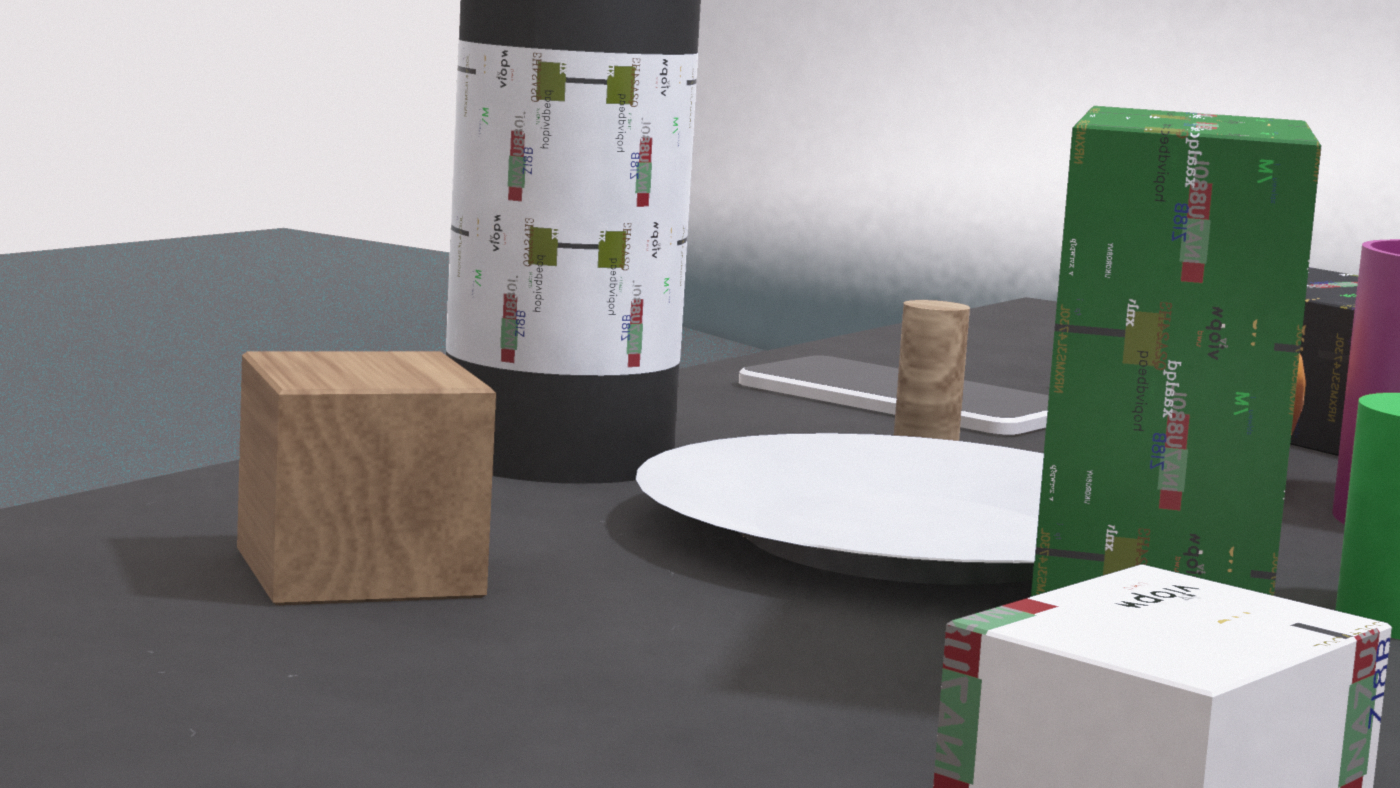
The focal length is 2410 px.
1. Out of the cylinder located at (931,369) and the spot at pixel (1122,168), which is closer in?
The spot at pixel (1122,168)
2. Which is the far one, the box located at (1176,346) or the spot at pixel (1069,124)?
The spot at pixel (1069,124)
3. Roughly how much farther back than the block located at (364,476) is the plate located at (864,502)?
Around 158 mm
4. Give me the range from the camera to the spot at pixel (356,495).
Around 693 mm
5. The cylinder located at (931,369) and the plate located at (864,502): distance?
Around 92 mm
